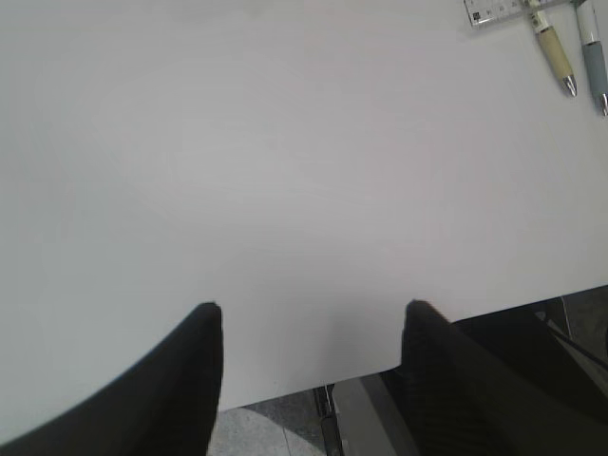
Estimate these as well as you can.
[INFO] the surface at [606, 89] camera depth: 35.4 cm.
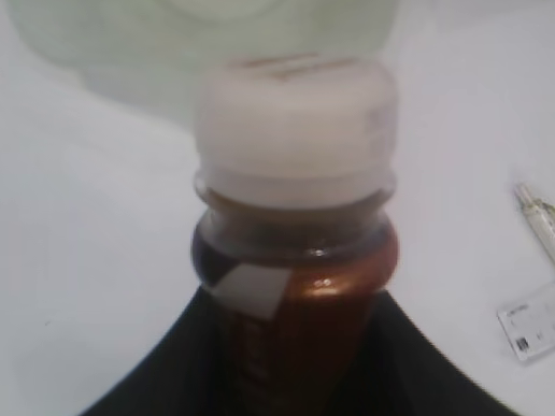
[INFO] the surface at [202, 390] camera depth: 8.0 cm.
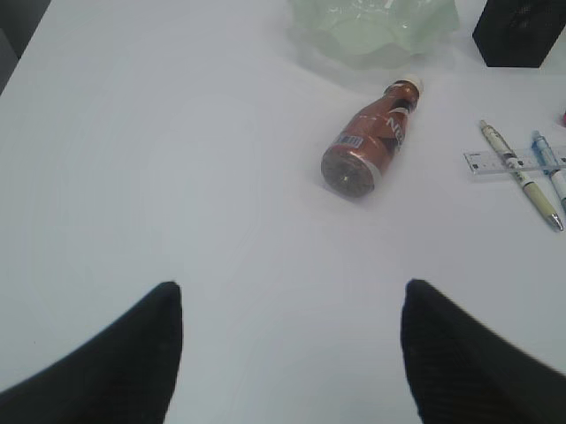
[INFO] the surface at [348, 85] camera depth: 53.0 cm.
